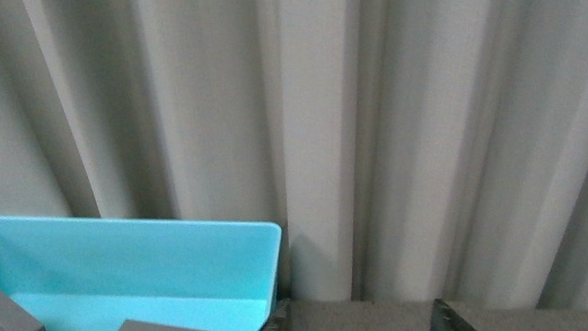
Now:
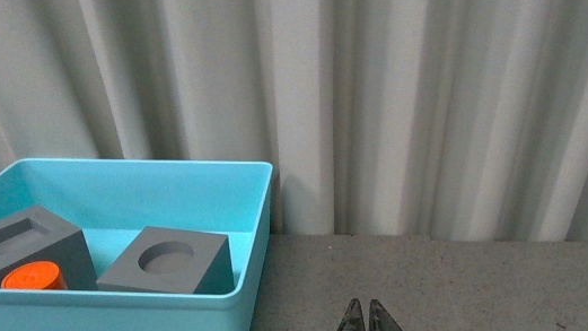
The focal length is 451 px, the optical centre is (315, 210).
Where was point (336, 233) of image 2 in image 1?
[354, 299]
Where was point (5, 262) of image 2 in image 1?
out of view
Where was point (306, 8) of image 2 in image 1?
[327, 46]
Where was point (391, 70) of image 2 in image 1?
[429, 119]
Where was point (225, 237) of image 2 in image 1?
out of view
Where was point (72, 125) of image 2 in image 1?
[35, 180]
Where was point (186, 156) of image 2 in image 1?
[176, 211]
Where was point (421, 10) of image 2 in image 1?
[473, 50]
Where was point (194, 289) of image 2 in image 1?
out of view
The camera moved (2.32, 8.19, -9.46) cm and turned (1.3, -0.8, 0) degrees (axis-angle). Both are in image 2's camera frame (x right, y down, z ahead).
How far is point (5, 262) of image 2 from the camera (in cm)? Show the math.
In image 1: out of view, so can't triangulate
Depth by eye ~ 41.1 cm
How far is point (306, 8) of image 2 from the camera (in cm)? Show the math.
In image 1: (327, 46)
Lens distortion: small
Corrected for the turn = (327, 46) rotated by (-1.3, 0.8, 0) degrees = (333, 57)
Shift in y = 57 - 8 = 49 px
Pixels from centre = 57 - 210 = -153 px
Depth = (focal length * move down - pixels from centre * move ahead) / shift = (451 * 8.19 - (-153) * (-9.46)) / 49 = (3693.69 - 1447.38) / 49 = 2246.31 / 49 = 45.8 cm
